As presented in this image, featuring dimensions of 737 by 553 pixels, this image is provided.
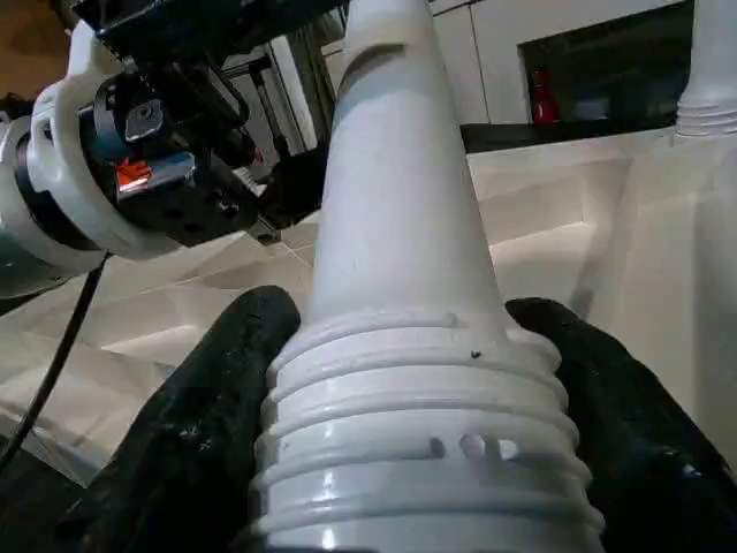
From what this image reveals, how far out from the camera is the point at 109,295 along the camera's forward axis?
391 mm

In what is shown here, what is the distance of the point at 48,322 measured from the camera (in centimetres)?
37.5

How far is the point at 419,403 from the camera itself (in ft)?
0.192

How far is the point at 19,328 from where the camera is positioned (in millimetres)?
366

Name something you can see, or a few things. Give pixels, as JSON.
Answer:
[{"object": "leg", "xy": [392, 230]}]
